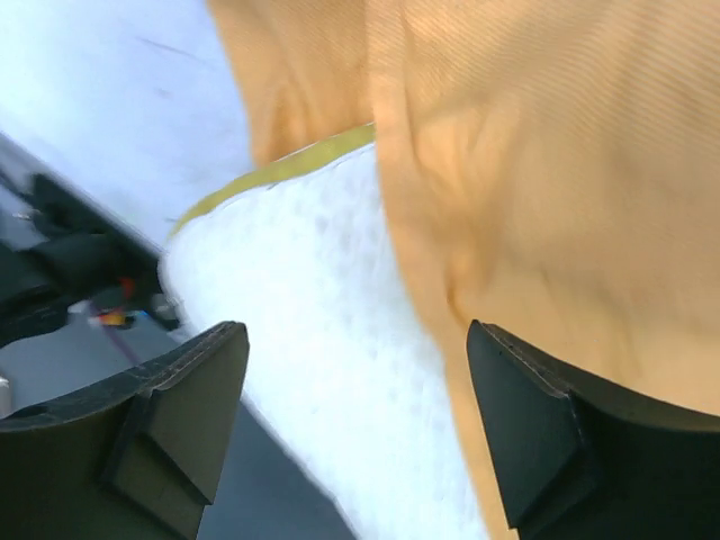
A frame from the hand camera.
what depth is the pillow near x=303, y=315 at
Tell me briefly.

Somewhere near 25.9 centimetres.

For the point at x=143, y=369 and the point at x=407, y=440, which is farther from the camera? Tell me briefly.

The point at x=407, y=440, I'd say.

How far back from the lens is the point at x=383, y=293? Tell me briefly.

Around 23.4 centimetres.

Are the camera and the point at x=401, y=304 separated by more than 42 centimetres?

no

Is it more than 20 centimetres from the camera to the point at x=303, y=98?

yes

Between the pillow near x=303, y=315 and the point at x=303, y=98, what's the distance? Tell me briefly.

approx 14.8 centimetres

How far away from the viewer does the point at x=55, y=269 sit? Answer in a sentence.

It's about 37.0 centimetres away.

